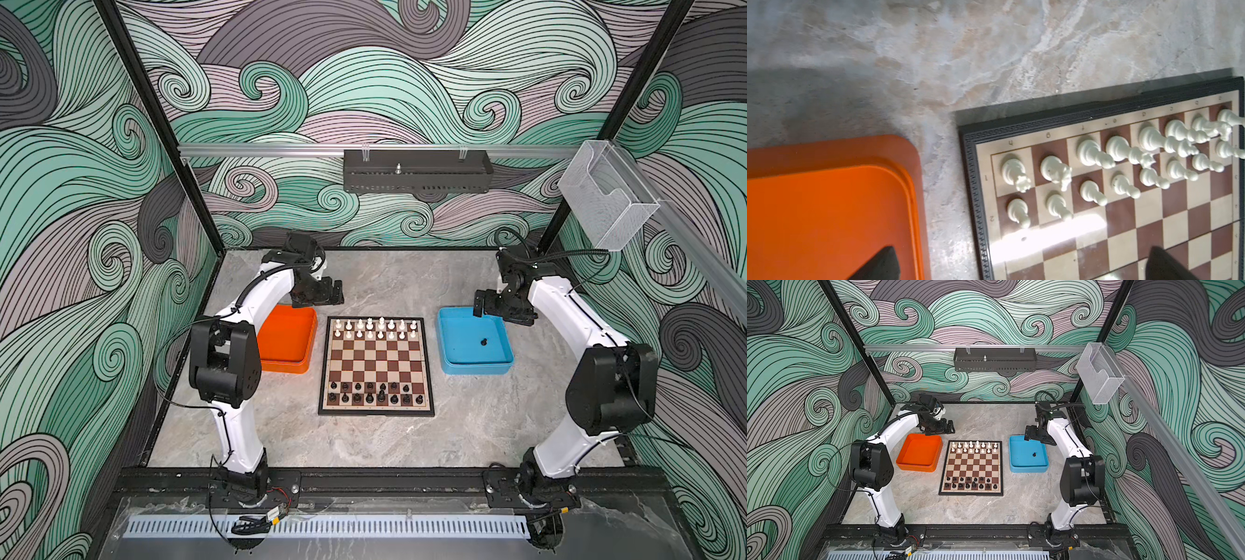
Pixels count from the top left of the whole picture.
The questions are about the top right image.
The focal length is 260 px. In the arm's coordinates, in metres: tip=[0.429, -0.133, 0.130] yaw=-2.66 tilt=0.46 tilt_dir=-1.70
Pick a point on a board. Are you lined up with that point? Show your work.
Board: pixel (1049, 232)
Spot straight below the gripper: (980, 167)
Error right in the picture ≈ 0.057 m
Error up in the picture ≈ -0.058 m
Picture right, in the arm's axes = (cos(yaw), sin(yaw)) = (cos(-2.66), sin(-2.66)) = (-0.886, -0.463)
Picture up, in the arm's axes = (-sin(yaw), cos(yaw)) = (0.463, -0.886)
Move = error right * picture right + error up * picture up = 0.057 * (-0.886, -0.463) + (-0.058) * (0.463, -0.886) = (-0.077, 0.025) m
New position = tip + move = (0.429, -0.133) + (-0.077, 0.025) = (0.352, -0.108) m
Distance to move = sqrt((-0.077)^2 + 0.025^2) = 0.081 m
Lined up (within 0.02 m)? 0.081 >= 0.02, so no
